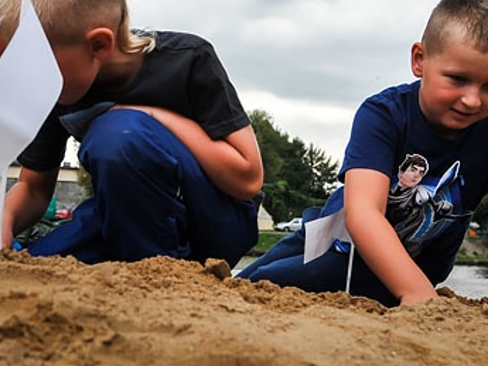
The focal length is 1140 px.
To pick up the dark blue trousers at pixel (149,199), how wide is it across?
Roughly 0.9 feet
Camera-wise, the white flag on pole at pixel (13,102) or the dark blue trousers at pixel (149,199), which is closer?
The white flag on pole
